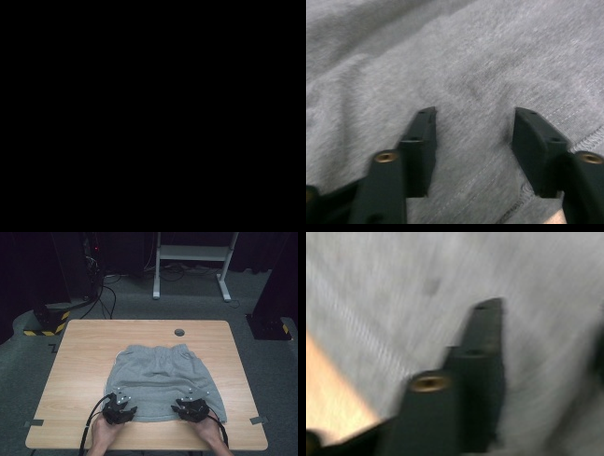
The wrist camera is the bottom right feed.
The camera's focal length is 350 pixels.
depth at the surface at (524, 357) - 4 inches
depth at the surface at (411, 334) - 5 inches
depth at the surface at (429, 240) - 6 inches
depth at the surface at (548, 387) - 4 inches
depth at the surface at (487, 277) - 5 inches
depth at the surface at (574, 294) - 4 inches
